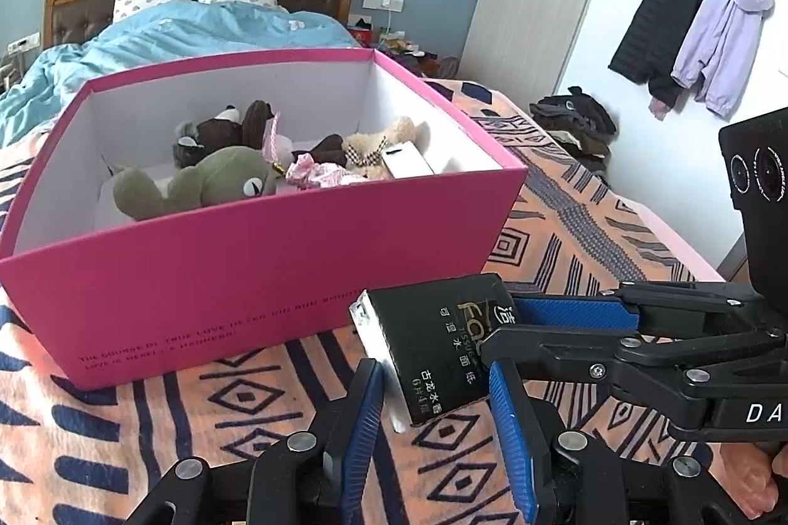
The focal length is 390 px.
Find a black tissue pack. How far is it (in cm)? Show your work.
Position in the image: (436, 343)
Endpoints: (421, 283), (471, 402)
Span in pixels = √((471 - 421)² + (402 - 283)²) = 129 px
True span ≈ 4.2 cm
Distance = focal length · true span / span in pixels = 390 · 4.2 / 129 = 12.7 cm
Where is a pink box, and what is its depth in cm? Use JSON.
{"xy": [261, 261], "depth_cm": 15.9}
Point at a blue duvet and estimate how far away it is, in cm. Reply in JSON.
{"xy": [186, 29], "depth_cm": 95.5}
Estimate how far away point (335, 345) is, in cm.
22.0
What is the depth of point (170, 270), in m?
0.133
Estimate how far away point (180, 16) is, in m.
0.995
